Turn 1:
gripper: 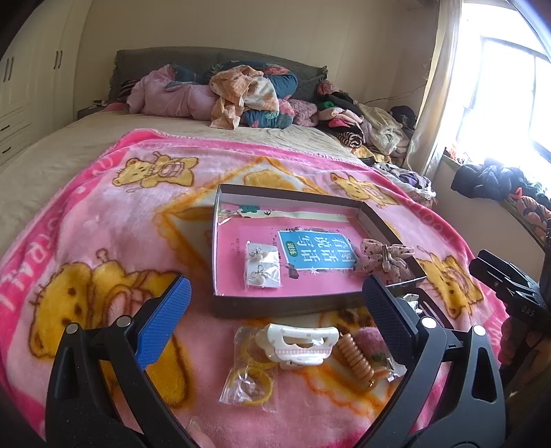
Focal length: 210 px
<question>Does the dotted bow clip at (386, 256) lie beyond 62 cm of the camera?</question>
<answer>nope</answer>
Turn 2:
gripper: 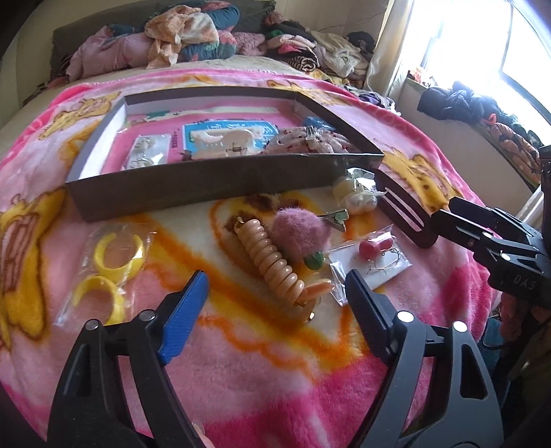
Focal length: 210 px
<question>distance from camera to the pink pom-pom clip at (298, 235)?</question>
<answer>I'd say 12.5 cm.</answer>
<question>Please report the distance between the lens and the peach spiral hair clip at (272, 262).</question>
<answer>Depth: 12.1 cm.</answer>
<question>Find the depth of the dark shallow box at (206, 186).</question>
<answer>It's 14.9 cm away.</answer>
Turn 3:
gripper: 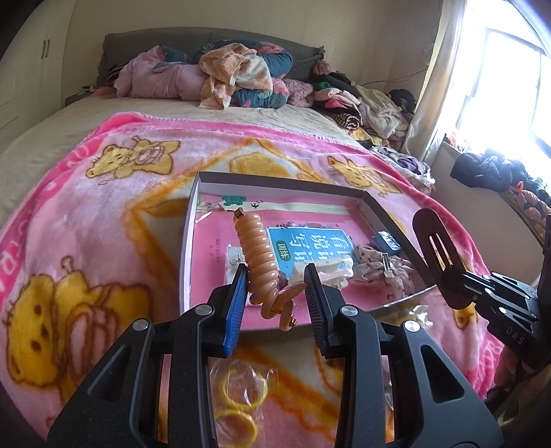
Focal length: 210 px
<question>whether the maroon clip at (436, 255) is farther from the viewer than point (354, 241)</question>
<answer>nope</answer>
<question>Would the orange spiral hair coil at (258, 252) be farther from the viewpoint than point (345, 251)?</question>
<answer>nope</answer>
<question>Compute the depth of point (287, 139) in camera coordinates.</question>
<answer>It's 62.5 cm away.</answer>
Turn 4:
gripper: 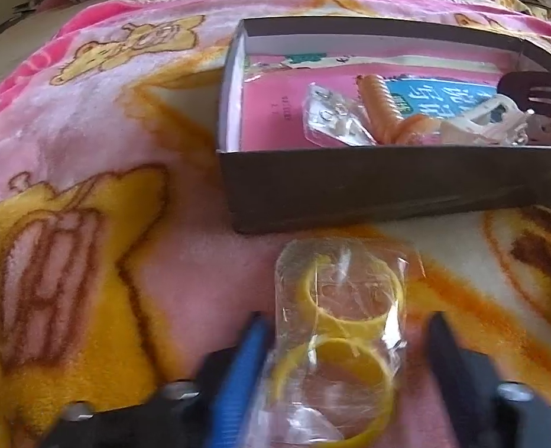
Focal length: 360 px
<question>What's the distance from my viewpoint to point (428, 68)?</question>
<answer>Looks like 28.4 cm.</answer>
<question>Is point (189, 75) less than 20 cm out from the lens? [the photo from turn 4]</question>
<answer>nope</answer>
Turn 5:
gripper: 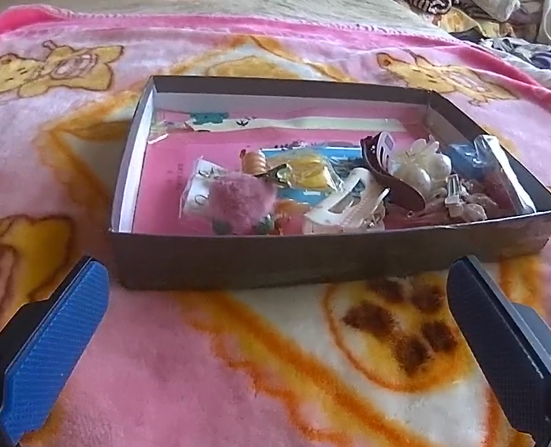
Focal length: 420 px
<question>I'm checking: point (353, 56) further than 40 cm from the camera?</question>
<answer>yep</answer>
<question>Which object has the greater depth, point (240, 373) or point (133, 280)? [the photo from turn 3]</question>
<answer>Point (133, 280).</answer>
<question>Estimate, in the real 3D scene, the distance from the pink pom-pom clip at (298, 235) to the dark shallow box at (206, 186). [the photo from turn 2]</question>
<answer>roughly 7.5 cm</answer>
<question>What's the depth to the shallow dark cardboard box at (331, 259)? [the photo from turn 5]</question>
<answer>22.5 cm or so.</answer>
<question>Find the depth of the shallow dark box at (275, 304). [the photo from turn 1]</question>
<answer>It's 19.1 cm away.</answer>
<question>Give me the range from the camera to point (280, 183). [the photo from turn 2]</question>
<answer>Point (280, 183) sits about 17.7 cm away.</answer>
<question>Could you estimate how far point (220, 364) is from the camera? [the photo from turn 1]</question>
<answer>Around 14.9 cm.</answer>
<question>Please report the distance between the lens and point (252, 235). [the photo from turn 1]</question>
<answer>It's about 31.4 cm away.</answer>
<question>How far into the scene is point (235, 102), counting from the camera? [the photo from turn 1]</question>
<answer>Somewhere near 101.5 cm.</answer>
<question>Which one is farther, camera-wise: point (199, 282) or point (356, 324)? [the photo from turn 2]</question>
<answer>Point (356, 324) is the farther one.</answer>
